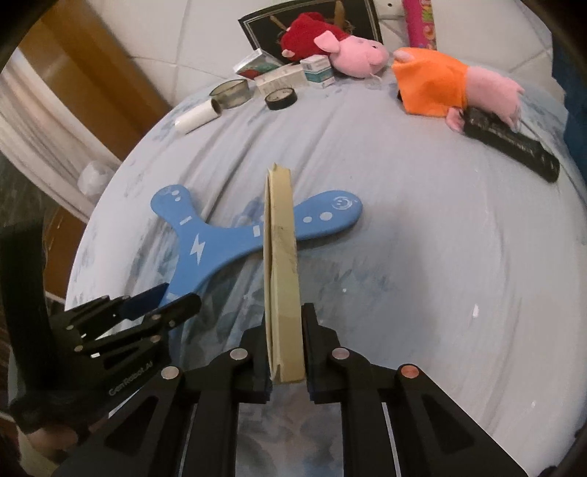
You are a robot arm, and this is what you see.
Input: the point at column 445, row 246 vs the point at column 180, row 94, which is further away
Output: point at column 180, row 94
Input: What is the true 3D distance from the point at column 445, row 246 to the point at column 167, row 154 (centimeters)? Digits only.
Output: 51.3
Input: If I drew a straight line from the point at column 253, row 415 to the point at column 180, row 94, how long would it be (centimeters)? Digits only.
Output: 96.0
